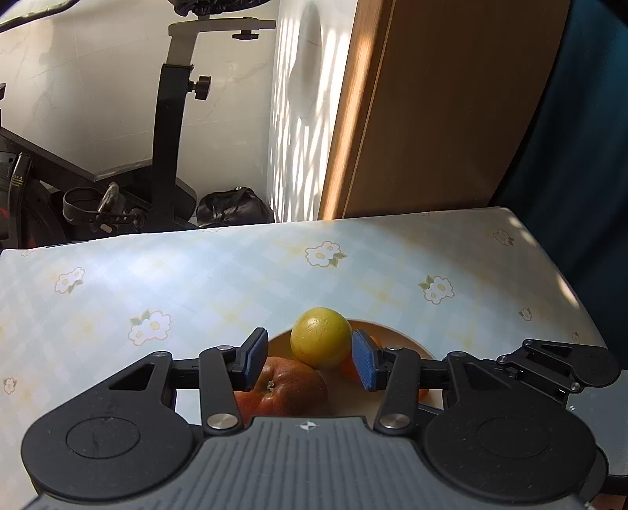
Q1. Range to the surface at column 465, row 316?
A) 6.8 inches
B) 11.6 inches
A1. B)

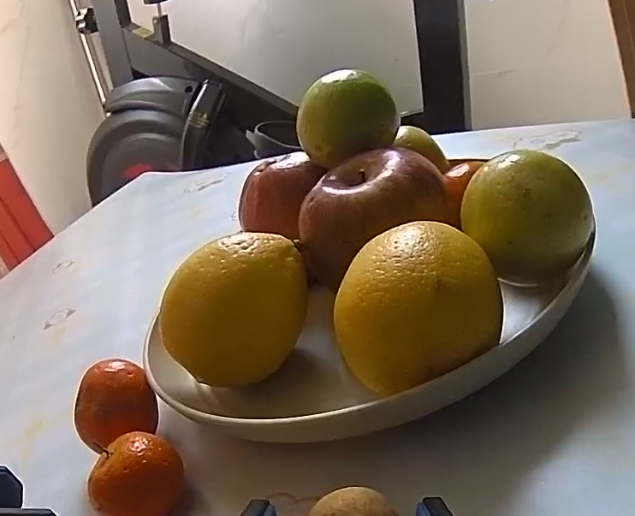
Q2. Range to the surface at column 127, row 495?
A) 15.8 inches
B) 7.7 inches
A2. B)

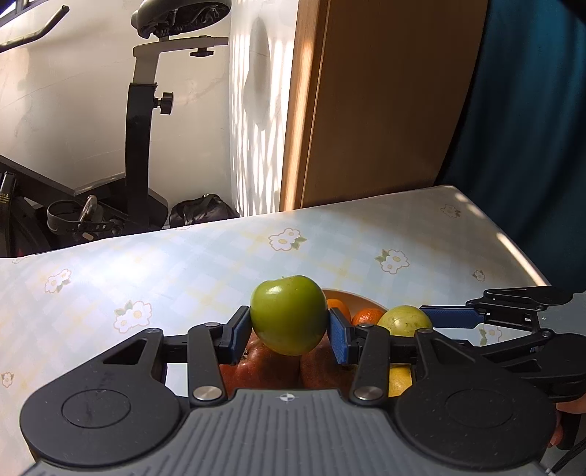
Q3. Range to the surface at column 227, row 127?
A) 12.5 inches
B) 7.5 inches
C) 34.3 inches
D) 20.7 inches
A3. C)

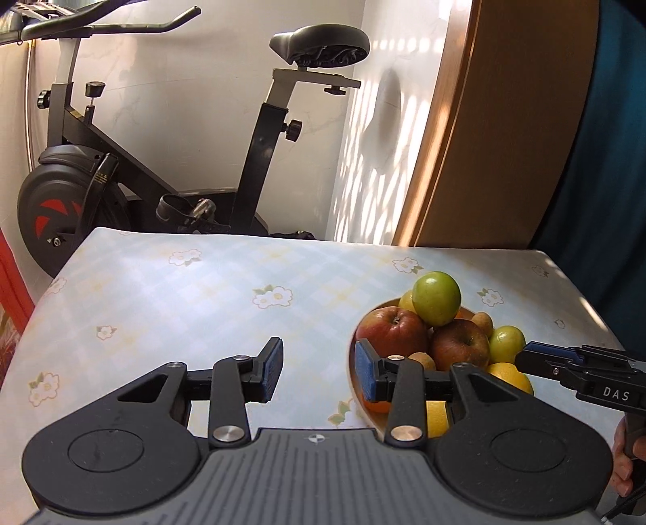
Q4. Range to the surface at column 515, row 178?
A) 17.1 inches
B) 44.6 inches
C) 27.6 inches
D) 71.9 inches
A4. A)

